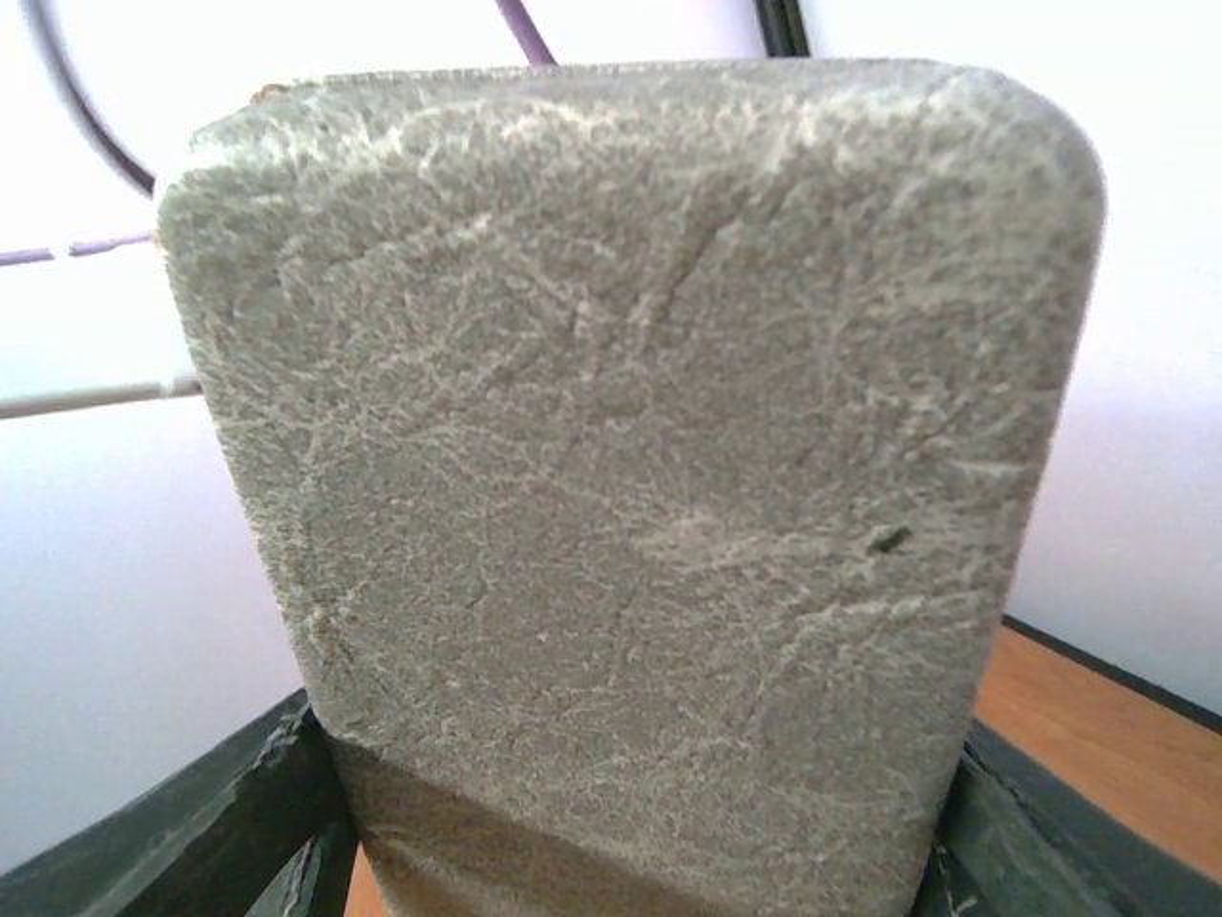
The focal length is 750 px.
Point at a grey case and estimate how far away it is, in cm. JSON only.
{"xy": [634, 386], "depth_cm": 5.3}
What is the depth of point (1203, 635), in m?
0.477
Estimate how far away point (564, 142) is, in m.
0.047
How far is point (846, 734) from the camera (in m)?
0.064
